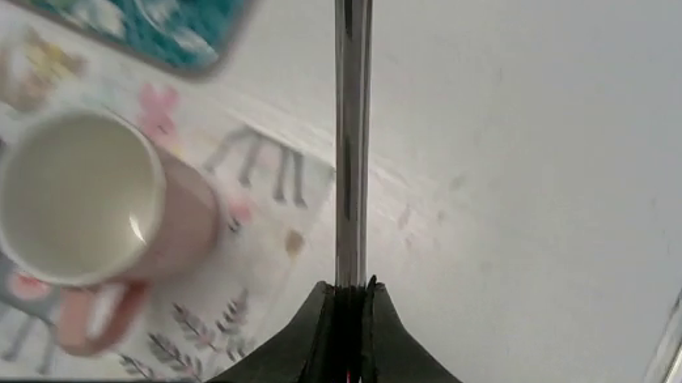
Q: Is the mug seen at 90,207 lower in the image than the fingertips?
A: No.
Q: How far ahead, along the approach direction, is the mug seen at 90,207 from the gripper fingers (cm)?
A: Close to 8.4 cm.
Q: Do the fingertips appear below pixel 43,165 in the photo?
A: Yes.
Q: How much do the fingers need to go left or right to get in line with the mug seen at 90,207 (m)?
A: 0.131 m left, more or less.
